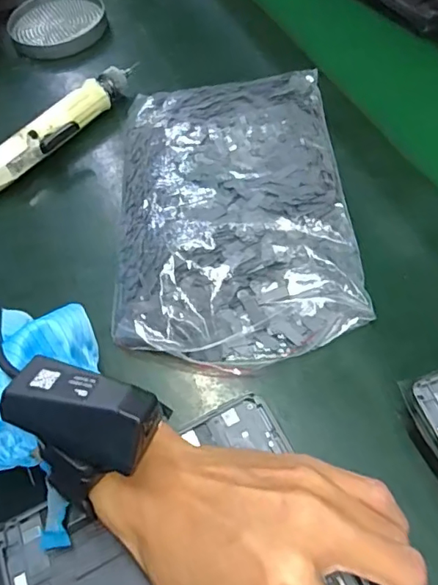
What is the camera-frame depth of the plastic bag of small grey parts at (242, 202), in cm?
42.6
